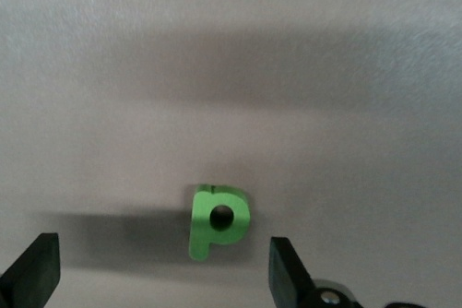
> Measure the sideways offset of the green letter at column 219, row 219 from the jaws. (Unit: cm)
right 2.4 cm
